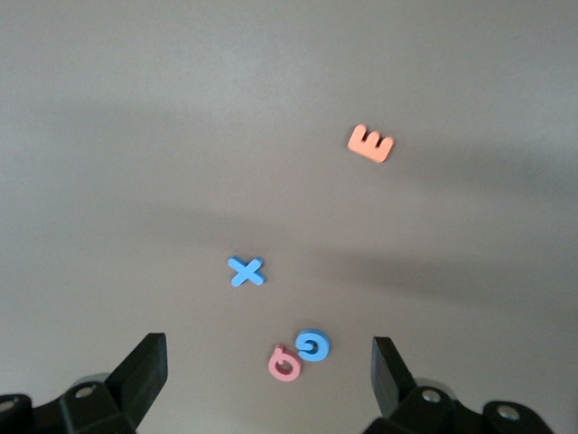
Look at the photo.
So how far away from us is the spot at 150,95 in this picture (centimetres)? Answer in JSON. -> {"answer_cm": 31.1}
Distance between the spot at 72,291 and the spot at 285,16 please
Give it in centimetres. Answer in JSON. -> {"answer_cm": 36.1}
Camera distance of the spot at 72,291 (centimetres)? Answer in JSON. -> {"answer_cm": 39.1}
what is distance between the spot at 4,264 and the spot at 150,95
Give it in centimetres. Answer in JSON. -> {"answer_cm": 27.7}
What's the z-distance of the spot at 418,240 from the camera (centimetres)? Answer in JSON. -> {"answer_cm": 29.5}
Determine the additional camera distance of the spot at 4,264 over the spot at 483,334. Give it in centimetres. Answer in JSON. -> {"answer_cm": 9.7}
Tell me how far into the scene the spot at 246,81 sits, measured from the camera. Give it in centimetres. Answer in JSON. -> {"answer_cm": 29.1}
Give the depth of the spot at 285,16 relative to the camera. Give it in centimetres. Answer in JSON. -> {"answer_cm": 27.1}
